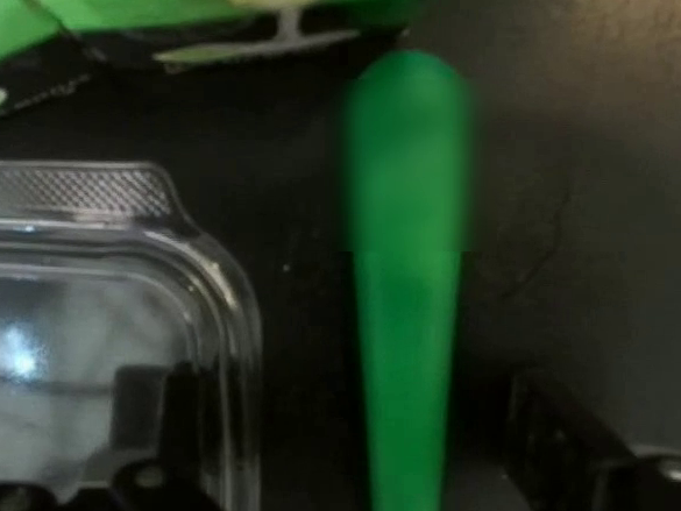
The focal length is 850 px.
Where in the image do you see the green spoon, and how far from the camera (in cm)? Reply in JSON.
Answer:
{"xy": [409, 340], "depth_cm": 16.7}

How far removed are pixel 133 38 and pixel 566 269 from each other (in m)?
0.094

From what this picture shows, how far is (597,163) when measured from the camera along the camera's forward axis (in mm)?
176

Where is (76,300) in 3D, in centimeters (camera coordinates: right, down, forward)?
(-5.4, 0.9, 17.0)

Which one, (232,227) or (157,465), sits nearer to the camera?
(157,465)

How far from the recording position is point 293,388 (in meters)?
0.175

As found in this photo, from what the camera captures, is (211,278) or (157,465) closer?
(157,465)

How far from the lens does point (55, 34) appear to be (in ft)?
0.431

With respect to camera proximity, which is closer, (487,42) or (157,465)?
(157,465)

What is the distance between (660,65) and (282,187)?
74mm

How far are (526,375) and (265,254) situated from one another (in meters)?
0.055

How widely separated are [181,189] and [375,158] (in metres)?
0.039

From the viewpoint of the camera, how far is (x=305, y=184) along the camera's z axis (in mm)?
173

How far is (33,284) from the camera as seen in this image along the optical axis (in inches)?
6.65

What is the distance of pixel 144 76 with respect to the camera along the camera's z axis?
0.559ft

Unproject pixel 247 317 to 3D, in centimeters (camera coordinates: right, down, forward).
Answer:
(-1.9, 1.3, 17.3)

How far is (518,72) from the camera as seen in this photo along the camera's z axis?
0.573 feet

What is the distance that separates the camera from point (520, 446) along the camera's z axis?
165mm
